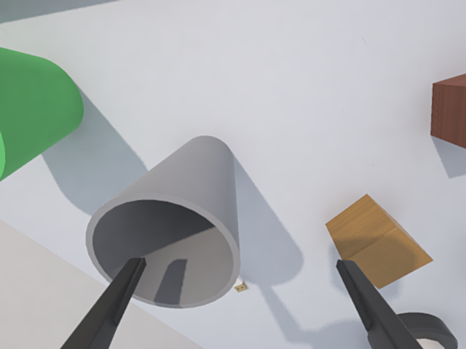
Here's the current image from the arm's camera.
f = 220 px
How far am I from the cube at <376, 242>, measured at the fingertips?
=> 11.8 centimeters in a straight line.
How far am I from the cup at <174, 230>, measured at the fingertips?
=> 6.3 centimeters in a straight line.
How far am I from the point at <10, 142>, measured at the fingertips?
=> 13.2 centimeters in a straight line.
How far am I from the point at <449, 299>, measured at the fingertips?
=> 29.5 centimeters in a straight line.
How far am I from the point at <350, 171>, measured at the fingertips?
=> 13.6 centimeters in a straight line.
